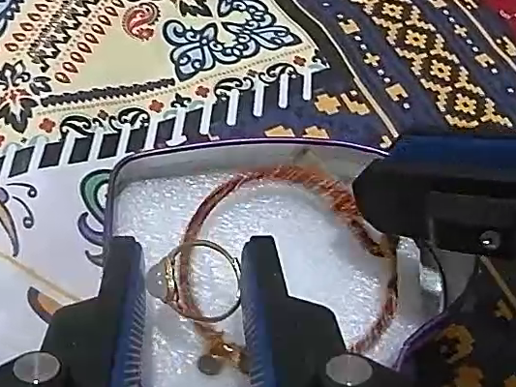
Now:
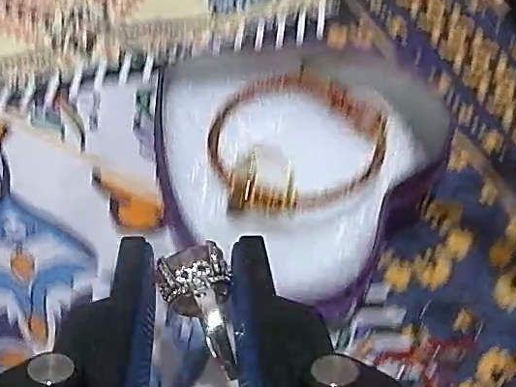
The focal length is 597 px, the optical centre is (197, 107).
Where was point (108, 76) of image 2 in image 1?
[47, 157]
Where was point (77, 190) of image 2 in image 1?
[10, 313]
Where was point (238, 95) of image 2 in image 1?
[210, 202]
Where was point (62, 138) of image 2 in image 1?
out of view
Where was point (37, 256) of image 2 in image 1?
out of view
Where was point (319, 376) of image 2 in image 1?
on the gripper
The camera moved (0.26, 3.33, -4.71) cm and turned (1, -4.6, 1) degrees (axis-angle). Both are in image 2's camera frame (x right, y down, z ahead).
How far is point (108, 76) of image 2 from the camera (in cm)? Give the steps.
In image 1: (47, 157)
Lens distortion: small
Without the rotation = (47, 157) rotated by (-1, 4.6, -1) degrees = (98, 169)
Disparity in y = 169 - 76 = 93 px
Pixels from centre = 169 - 107 = 62 px
Depth = (focal length × move down - pixels from centre × move ahead) / disparity = (597 × 3.33 - 62 × (-4.71)) / 93 = (1988.01 - (-292.02)) / 93 = 2280.03 / 93 = 24.5 cm
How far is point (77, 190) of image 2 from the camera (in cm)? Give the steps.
In image 1: (10, 313)
Lens distortion: too large to triangulate
Depth ≈ 20.6 cm
